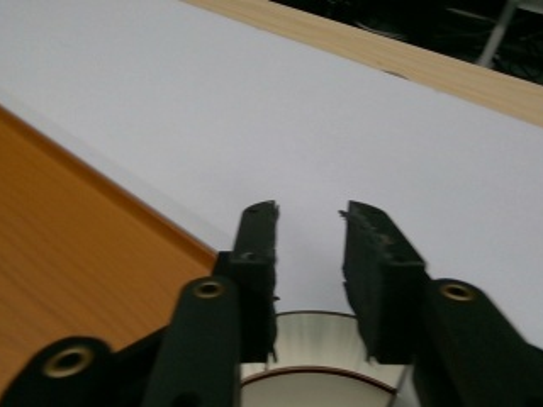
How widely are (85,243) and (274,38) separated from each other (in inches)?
10.97

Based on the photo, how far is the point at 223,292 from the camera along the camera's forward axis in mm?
70

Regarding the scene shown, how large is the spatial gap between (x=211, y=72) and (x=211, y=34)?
7.1 cm

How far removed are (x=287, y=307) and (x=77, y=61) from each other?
0.331 meters

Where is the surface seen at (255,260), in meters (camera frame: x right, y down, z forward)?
(-0.003, 0.012, 0.076)

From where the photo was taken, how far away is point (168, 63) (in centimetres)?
36.3

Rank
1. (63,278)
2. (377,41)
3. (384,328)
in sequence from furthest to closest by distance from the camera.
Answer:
1. (377,41)
2. (63,278)
3. (384,328)

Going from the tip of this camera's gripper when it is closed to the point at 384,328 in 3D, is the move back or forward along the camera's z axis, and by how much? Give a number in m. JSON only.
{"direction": "back", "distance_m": 0.038}

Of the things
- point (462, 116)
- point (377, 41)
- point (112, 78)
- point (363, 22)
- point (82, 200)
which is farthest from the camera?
point (363, 22)

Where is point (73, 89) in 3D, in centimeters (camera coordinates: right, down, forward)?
(-18.4, -10.7, 34.4)

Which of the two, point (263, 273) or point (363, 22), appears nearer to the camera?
point (263, 273)

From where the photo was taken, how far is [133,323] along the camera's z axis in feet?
0.665

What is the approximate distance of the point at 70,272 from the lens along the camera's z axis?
0.735ft

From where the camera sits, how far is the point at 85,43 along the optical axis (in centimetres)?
39.4

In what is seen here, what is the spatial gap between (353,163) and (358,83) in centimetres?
10.0

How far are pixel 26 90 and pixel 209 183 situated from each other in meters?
0.221

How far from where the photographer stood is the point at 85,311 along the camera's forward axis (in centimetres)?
20.8

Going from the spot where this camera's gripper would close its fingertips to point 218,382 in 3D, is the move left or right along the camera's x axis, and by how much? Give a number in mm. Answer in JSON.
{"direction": "left", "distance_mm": 17}

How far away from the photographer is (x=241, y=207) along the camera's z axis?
252mm

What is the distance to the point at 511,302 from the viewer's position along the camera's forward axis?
0.681ft

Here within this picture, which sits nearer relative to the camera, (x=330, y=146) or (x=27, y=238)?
(x=27, y=238)

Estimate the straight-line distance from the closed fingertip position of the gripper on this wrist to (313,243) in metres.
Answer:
0.125

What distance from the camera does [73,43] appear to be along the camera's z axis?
39.6 centimetres

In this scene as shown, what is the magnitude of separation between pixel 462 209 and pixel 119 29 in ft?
1.288

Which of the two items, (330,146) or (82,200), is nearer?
(82,200)

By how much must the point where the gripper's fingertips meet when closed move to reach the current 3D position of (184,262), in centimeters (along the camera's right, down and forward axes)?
(-6.3, 2.9, 11.3)

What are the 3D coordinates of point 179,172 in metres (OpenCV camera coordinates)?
(-0.068, -0.023, 0.275)
